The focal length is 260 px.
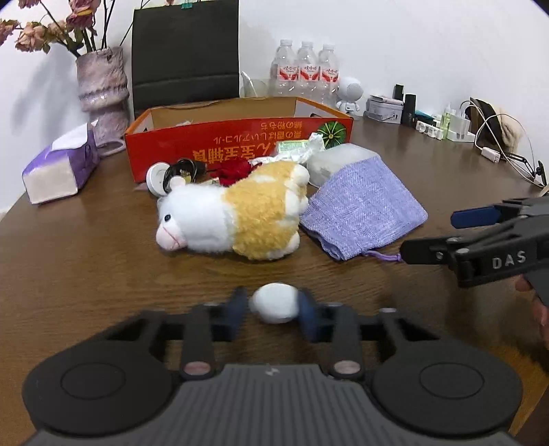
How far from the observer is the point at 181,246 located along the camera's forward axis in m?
0.191

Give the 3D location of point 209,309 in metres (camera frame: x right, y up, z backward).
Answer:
(-0.026, -0.033, -0.100)

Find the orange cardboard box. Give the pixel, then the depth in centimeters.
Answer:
(240,144), 32.7 centimeters

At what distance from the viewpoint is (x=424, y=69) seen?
27.50 inches

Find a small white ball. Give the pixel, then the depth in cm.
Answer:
(275,304), 14.1 cm

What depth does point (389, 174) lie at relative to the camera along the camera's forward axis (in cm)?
27.1

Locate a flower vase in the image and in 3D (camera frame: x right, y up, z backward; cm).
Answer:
[103,93], at (-38.8, 31.5, -42.8)

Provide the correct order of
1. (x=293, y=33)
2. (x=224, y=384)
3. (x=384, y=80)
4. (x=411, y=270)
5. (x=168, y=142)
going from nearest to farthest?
(x=224, y=384) → (x=411, y=270) → (x=168, y=142) → (x=293, y=33) → (x=384, y=80)

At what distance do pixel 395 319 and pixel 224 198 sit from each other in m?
0.137

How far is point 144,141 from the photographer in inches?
11.19

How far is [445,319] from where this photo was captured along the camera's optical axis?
153 mm

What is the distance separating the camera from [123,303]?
16.2cm

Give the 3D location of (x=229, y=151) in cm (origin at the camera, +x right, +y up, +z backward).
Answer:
(-5.8, 10.6, -32.8)

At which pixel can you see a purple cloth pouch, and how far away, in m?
(364, 209), 0.235 m

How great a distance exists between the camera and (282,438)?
0.037 metres

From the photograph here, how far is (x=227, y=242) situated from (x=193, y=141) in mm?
185

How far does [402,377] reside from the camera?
5.1 centimetres

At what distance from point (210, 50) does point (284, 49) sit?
8.54 inches

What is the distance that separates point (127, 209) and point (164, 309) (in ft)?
0.519

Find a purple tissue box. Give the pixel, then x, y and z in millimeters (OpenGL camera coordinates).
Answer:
(58,168), at (-305, 89, -262)

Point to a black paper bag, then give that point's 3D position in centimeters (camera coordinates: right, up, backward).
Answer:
[185, 51], at (-19.7, 40.4, -45.1)

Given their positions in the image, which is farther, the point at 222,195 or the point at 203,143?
the point at 203,143

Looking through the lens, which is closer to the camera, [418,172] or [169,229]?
[169,229]
